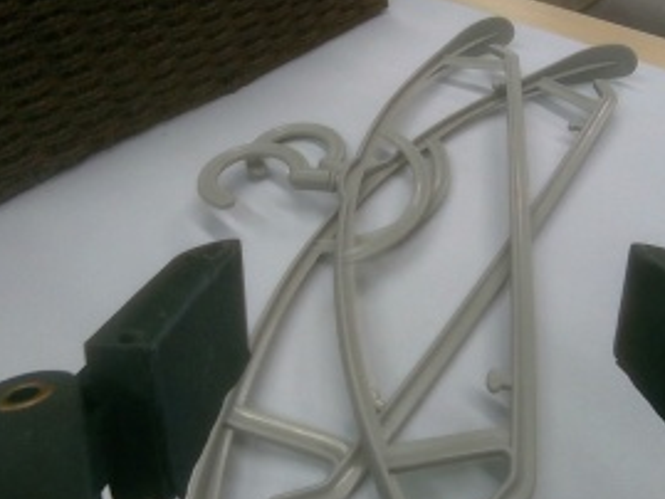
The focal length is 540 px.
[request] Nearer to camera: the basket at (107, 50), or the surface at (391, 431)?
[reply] surface at (391, 431)
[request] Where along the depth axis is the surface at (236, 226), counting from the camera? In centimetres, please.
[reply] 32.1
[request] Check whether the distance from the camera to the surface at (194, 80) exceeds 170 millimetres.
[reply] yes
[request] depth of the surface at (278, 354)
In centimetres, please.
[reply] 25.7
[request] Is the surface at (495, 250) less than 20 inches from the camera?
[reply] yes
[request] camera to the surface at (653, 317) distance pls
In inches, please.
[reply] 3.4
